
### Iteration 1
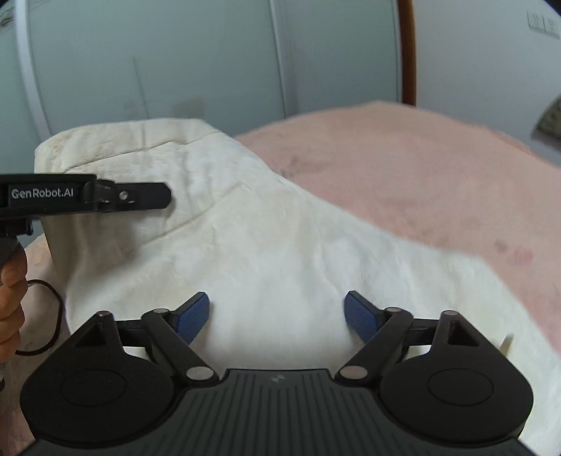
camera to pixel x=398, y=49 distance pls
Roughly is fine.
104 centimetres.
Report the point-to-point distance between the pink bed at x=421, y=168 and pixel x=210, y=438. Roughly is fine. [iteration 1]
35 centimetres.

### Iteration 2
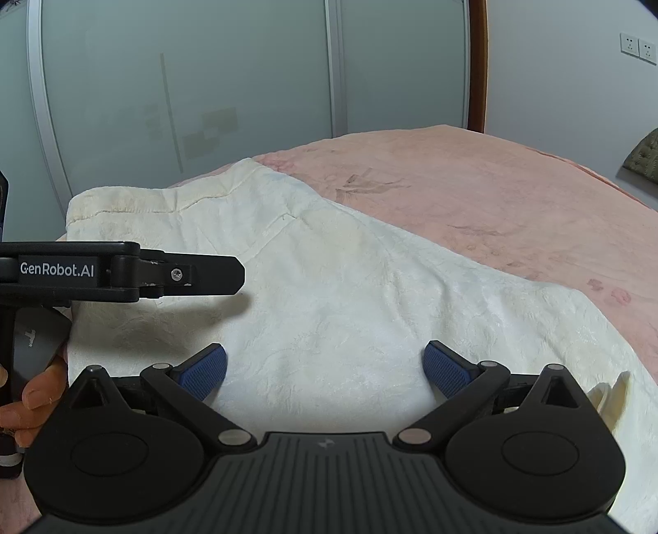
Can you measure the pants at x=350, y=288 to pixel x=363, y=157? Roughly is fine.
27 centimetres.
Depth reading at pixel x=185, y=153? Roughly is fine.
66 centimetres.
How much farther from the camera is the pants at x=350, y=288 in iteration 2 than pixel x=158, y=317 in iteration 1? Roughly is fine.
9 centimetres.
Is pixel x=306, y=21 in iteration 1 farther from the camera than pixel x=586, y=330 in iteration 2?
Yes.
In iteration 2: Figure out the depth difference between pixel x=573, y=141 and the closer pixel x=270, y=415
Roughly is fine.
76 centimetres.
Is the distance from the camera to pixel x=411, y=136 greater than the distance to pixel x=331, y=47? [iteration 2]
No.
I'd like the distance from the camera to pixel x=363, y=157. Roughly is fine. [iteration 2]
38 centimetres.
